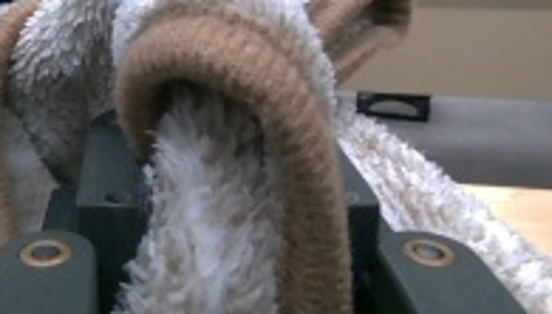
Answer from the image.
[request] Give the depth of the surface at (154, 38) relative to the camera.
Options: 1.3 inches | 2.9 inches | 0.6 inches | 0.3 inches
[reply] 2.9 inches
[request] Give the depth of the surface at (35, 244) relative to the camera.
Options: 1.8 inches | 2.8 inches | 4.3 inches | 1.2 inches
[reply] 2.8 inches
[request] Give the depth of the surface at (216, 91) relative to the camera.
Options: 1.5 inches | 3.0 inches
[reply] 3.0 inches
